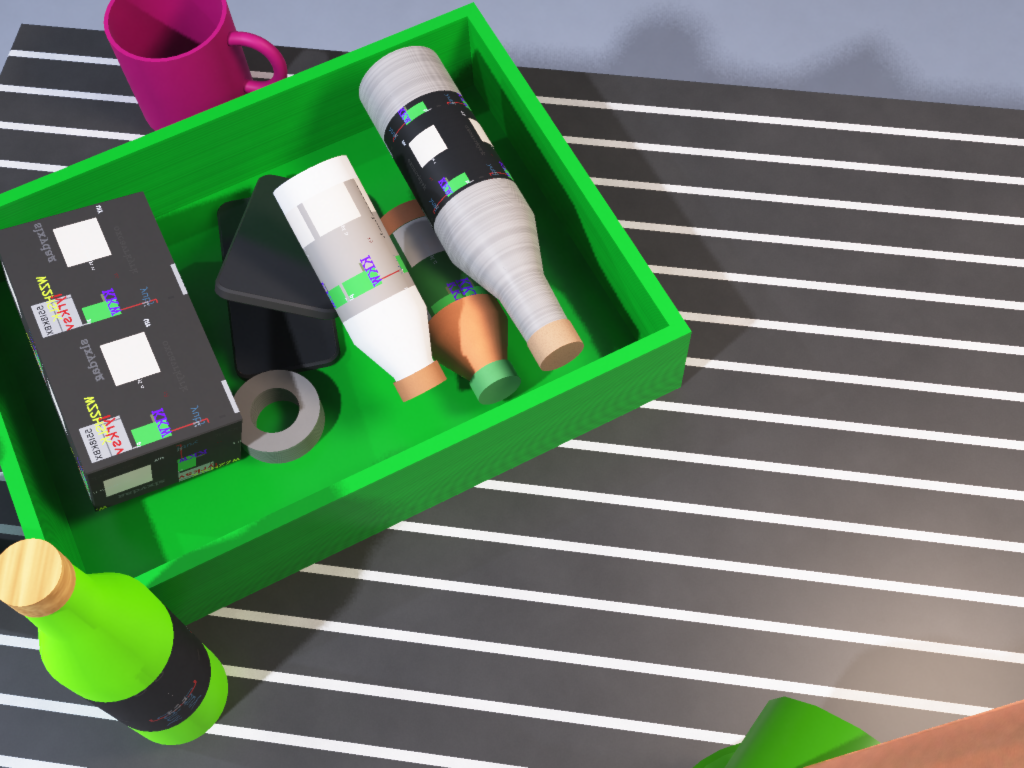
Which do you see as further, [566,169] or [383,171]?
[383,171]

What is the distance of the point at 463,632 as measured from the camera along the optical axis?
2.433ft

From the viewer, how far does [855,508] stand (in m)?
0.768

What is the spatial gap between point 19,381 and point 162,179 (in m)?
0.168

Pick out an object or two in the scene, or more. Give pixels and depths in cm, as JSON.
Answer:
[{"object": "mug", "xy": [188, 72], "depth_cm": 85.1}, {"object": "bottle", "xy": [454, 308], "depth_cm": 77.6}]

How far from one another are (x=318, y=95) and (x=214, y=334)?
0.181 meters

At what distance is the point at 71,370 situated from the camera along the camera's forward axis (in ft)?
2.372

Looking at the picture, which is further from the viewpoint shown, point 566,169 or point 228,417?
point 566,169

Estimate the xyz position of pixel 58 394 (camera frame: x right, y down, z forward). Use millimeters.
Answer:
(-263, 6, 715)

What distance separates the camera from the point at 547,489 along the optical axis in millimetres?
781

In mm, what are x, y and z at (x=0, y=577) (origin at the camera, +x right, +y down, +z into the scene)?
(-218, 82, 524)

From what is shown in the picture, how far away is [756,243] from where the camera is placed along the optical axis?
33.76 inches

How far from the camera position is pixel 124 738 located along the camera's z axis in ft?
2.364

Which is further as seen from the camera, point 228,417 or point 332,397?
point 332,397

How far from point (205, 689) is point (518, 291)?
0.958 ft

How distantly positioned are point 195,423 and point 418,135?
0.743 feet

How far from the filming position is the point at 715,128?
35.56 inches

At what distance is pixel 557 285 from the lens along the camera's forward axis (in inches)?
33.25
